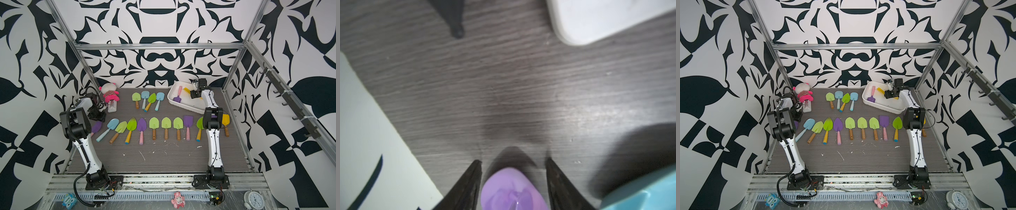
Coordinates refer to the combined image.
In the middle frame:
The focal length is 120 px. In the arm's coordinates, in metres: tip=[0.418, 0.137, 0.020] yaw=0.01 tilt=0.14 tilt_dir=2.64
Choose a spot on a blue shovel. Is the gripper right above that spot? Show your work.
Blue shovel: pixel (640, 191)
Going straight down, the gripper lands at: (511, 167)
Error right in the picture: about 0.087 m
Error up in the picture: about 0.001 m
Picture right, in the arm's axes = (cos(yaw), sin(yaw)) = (cos(0.01), sin(0.01)) = (1.000, 0.010)
Picture up, in the arm's axes = (-sin(yaw), cos(yaw)) = (-0.010, 1.000)
Move = error right * picture right + error up * picture up = 0.087 * (1.000, 0.010) + 0.001 * (-0.010, 1.000) = (0.087, 0.002) m
New position = tip + move = (0.418, 0.137) + (0.087, 0.002) = (0.505, 0.139) m
Length of the move = sqrt(0.087^2 + 0.002^2) = 0.087 m
Lined up (within 0.02 m)? 0.087 >= 0.02, so no
